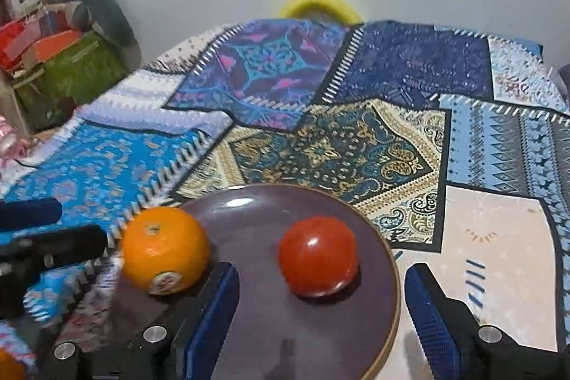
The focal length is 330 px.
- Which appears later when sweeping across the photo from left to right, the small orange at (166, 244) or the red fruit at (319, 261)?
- the red fruit
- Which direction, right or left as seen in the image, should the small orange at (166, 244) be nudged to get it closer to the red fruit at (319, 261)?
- right
